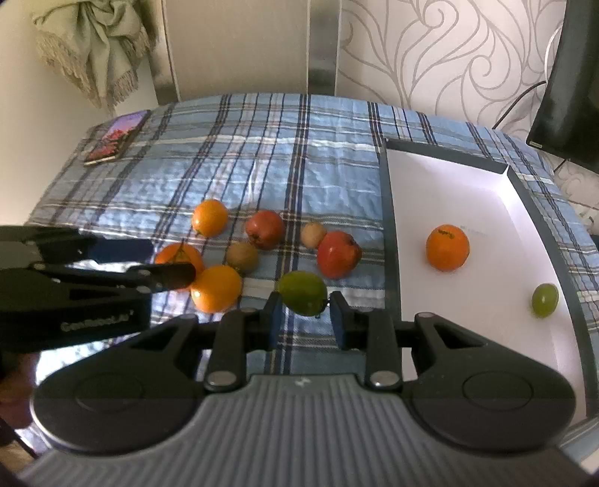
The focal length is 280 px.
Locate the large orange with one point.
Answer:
(180,259)

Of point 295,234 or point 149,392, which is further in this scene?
point 295,234

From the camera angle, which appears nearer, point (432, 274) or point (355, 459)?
point (355, 459)

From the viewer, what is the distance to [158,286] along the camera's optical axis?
143 mm

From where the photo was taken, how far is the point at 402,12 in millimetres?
384

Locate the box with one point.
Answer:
(389, 225)

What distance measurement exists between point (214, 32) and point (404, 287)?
528mm

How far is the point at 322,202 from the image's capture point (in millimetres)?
272

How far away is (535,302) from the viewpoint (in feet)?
0.567

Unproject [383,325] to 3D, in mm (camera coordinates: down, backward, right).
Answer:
(30, -82, 25)

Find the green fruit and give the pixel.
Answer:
[302,298]

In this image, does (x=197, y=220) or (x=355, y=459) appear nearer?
(x=355, y=459)

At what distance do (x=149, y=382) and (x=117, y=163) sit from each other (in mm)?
387

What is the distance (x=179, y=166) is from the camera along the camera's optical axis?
0.315 m

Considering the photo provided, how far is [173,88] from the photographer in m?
0.491

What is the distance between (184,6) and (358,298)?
570mm

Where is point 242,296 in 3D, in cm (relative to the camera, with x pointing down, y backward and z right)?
(5.0, -20.2, -4.6)

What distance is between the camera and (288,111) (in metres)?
0.390

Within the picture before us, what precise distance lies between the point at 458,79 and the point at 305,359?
59.9 centimetres

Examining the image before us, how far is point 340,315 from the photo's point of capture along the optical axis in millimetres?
100
